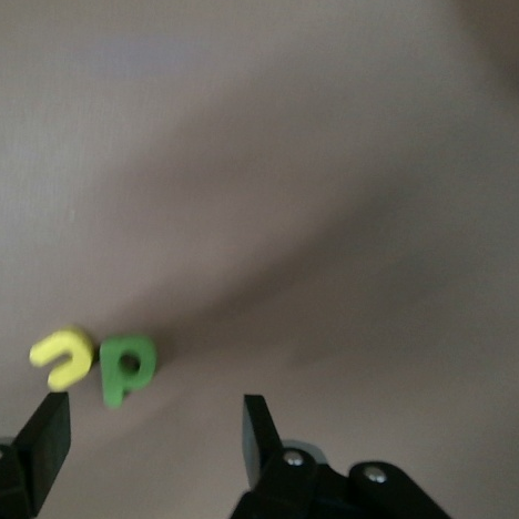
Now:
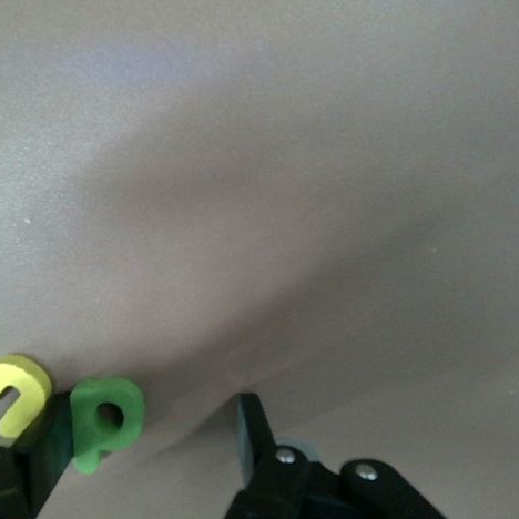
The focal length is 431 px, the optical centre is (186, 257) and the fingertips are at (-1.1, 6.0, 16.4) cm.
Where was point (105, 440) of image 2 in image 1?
[127, 382]
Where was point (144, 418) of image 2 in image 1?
[156, 364]
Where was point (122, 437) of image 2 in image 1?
[139, 379]
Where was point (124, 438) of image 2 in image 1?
[141, 379]
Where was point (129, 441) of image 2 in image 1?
[145, 382]
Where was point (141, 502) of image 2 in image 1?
[159, 428]
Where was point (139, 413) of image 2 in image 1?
[152, 361]
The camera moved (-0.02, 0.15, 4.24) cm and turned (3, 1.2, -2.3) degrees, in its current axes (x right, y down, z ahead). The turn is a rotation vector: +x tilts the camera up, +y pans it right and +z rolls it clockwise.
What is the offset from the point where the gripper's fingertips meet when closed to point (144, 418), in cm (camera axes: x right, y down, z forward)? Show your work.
Same point in image 1: (156, 364)
Lens distortion: small
With the camera's turn undone = (156, 364) rotated by (-3, -1.2, 2.3) degrees = (142, 387)
Disparity in y = 387 − 418 = -31 px
Pixels from centre = 387 − 257 = 130 px
Depth = (focal length × move down − pixels from centre × move ahead) ÷ disparity = (431 × 0.15 − 130 × 4.24) ÷ (-31) = (64.65 − 551.2) ÷ (-31) = -486.55 ÷ (-31) = 15.7 cm
Right of the camera = (x − centre x) × depth ÷ focal length = (144 − 186) × 15.7 ÷ 431 = -1.5 cm
Down from the camera = (y − centre y) × depth ÷ focal length = (418 − 257) × 15.7 ÷ 431 = 5.9 cm
Offset = (right, down, depth) − fingertips = (-1.5, 5.9, 15.7) − (-1.1, 6.0, 16.4) = (-0.4, -0.1, -0.7) cm
Between the fingers? yes
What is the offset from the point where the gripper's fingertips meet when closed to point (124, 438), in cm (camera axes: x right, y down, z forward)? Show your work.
Same point in image 1: (141, 379)
Lens distortion: small
With the camera's turn undone = (141, 379) rotated by (-3, -1.2, 2.3) degrees = (126, 402)
Disparity in y = 402 − 438 = -36 px
Pixels from centre = 402 − 257 = 145 px
Depth = (focal length × move down − pixels from centre × move ahead) ÷ disparity = (431 × 0.15 − 145 × 4.24) ÷ (-36) = (64.65 − 614.8) ÷ (-36) = -550.15 ÷ (-36) = 15.3 cm
Right of the camera = (x − centre x) × depth ÷ focal length = (124 − 186) × 15.3 ÷ 431 = -2.2 cm
Down from the camera = (y − centre y) × depth ÷ focal length = (438 − 257) × 15.3 ÷ 431 = 6.4 cm
Offset = (right, down, depth) − fingertips = (-2.2, 6.4, 15.3) − (-1.1, 6.0, 16.4) = (-1.1, 0.4, -1.1) cm
Between the fingers? yes
